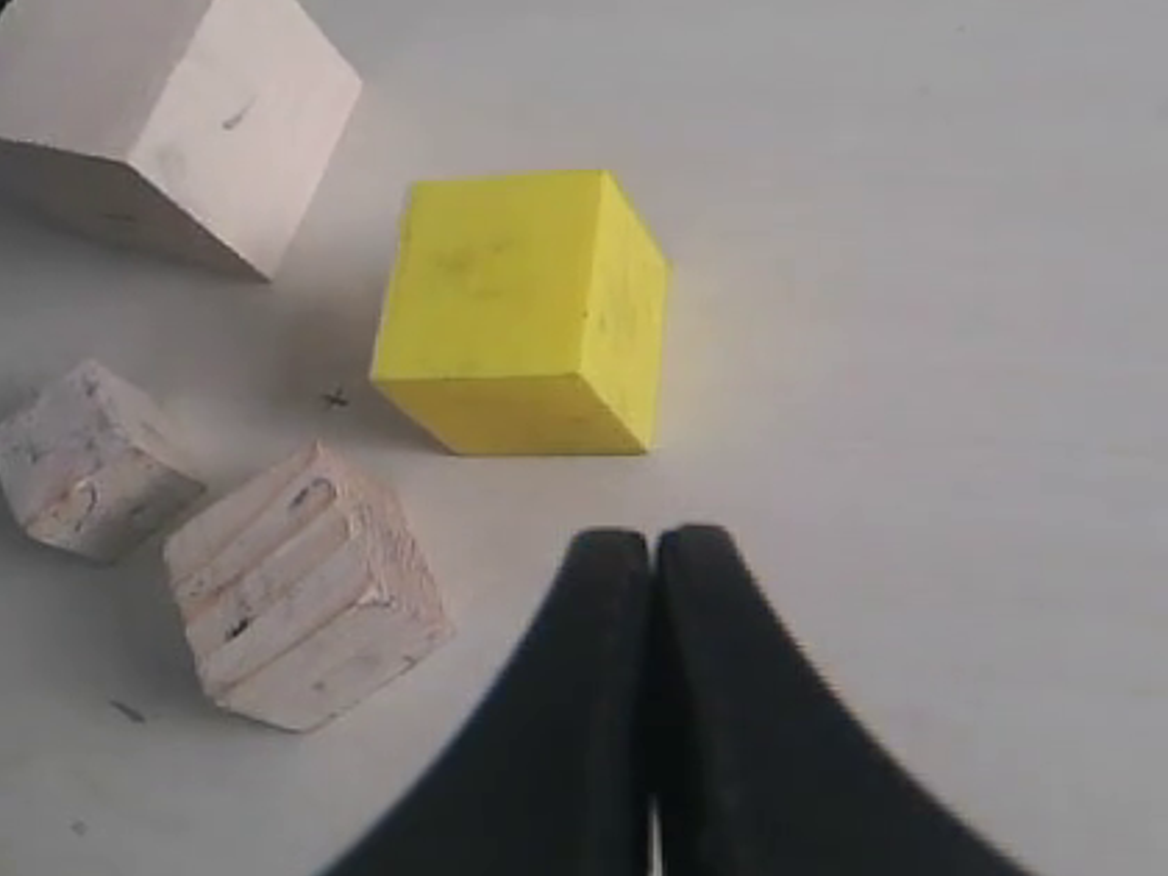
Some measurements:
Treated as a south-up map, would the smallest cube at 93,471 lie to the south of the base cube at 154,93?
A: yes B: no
B
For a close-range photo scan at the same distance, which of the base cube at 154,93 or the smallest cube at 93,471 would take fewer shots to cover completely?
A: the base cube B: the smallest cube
B
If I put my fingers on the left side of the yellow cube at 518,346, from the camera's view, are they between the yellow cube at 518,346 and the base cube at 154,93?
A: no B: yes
B
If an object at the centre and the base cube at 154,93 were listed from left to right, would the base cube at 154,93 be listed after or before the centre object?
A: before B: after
A
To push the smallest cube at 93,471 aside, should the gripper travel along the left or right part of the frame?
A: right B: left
B
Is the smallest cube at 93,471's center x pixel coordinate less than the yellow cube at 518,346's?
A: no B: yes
B
